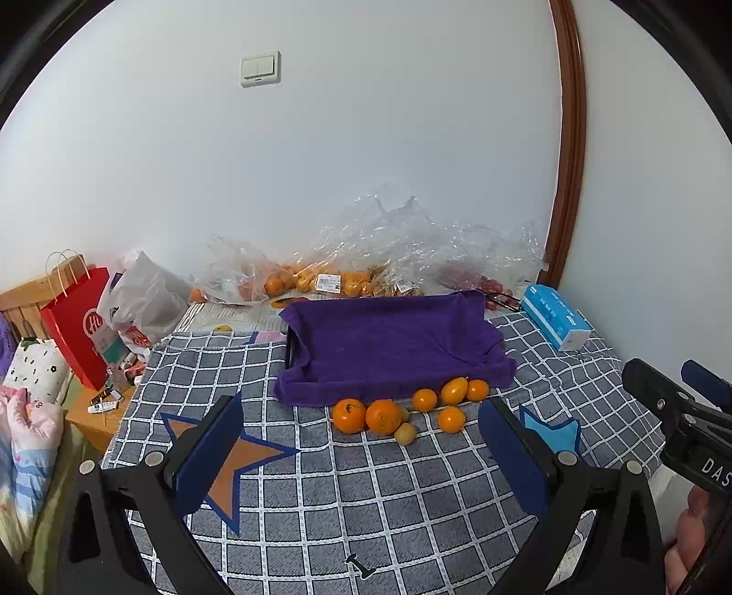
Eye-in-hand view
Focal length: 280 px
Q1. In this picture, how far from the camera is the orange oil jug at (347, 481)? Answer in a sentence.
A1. I can't see the orange oil jug here.

Q2. Is a white plastic bag visible? Answer yes or no.
A2. Yes.

Q3. When you look at this picture and think about how far things are from the camera, which would you say is nearer, the point at (385, 507) or the point at (180, 266)? Tell me briefly.
A3. The point at (385, 507), I think.

Q4. What depth would a depth sensor at the camera report for the purple towel at (388, 343)? Tell me briefly.
A4. About 47 centimeters from the camera.

